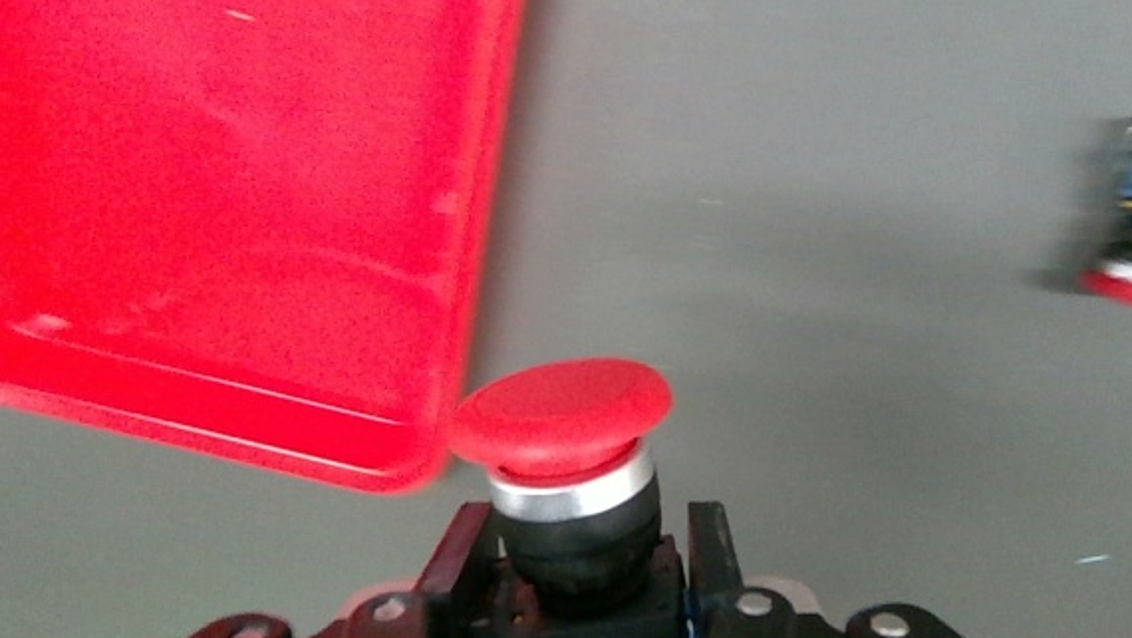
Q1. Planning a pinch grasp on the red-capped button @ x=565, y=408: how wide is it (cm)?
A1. Maybe 3.8 cm.

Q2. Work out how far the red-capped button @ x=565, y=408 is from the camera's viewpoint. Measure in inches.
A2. Approximately 5.0 in.

